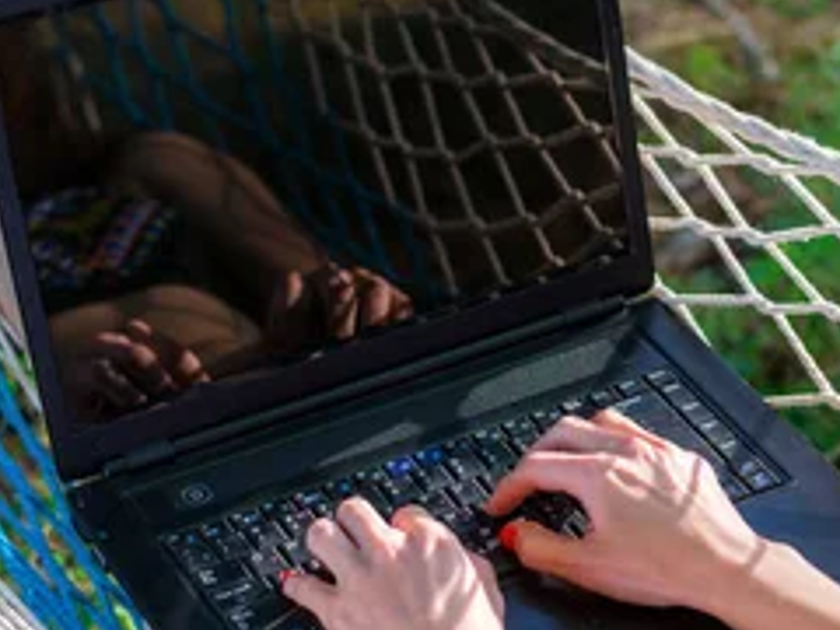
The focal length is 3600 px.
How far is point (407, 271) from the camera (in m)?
1.91
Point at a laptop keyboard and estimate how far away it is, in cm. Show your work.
Pixel: (446, 495)
Endpoints: (194, 579), (719, 418)
Apparent size = sqrt((719 - 194)^2 + (579 - 418)^2) = 549 px
True size: about 27.9 cm
Depth = focal length * true size / apparent size = 3600 * 27.9 / 549 = 183.0 cm
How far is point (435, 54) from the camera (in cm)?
188.8
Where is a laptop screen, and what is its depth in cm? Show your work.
Pixel: (309, 145)
Endpoints: (29, 250), (596, 40)
Apparent size = sqrt((596 - 29)^2 + (250 - 40)^2) = 605 px
True size: about 31.5 cm
Depth = focal length * true size / apparent size = 3600 * 31.5 / 605 = 187.4 cm
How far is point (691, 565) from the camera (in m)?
1.76
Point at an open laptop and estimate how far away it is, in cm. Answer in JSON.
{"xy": [355, 274], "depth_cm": 190.5}
